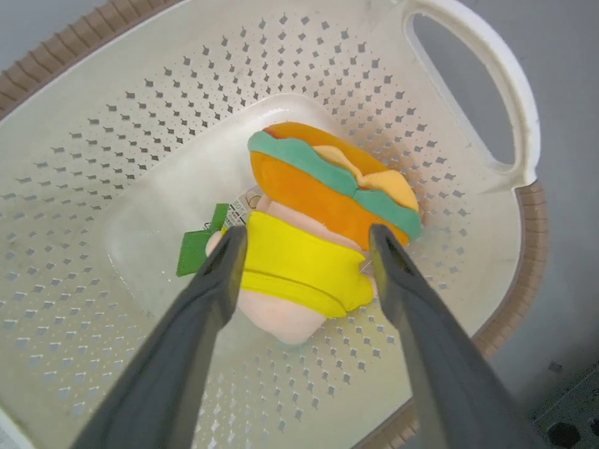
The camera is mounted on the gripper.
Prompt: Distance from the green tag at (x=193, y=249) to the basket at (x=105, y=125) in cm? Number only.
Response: 10.4

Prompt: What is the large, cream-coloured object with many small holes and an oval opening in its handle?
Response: It is a perforated basket.

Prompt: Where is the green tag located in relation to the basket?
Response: The green tag is inside the basket.

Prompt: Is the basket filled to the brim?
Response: No, the basket is mostly empty.

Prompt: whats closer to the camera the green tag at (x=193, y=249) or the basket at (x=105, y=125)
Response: basket

